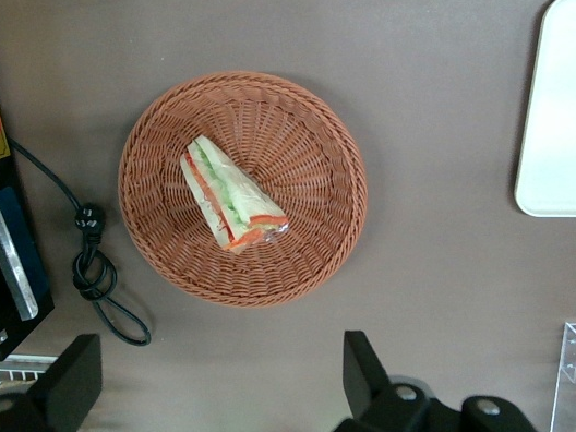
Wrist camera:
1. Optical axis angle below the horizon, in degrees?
68
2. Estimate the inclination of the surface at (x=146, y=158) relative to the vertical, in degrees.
30
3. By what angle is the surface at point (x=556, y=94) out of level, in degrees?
0
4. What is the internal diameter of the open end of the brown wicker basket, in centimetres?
27.3
